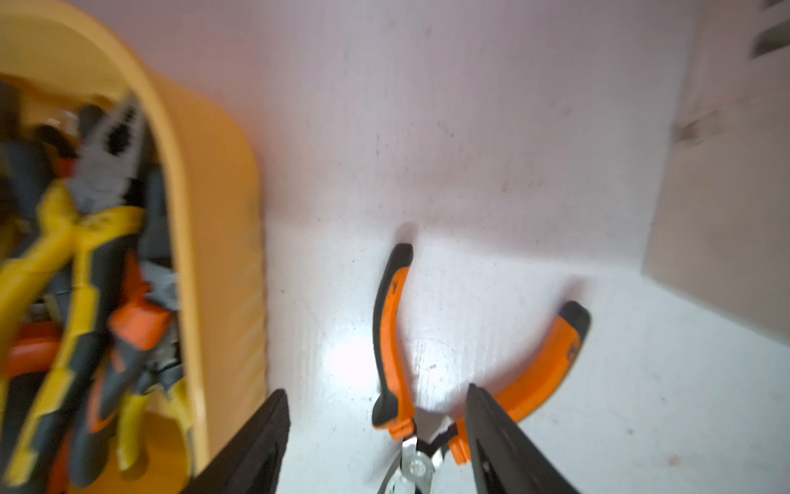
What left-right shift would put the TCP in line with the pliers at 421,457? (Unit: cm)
1.8 cm to the right
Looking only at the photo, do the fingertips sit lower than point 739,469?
no
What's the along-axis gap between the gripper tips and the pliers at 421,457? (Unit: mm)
20 mm
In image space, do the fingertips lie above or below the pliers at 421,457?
above
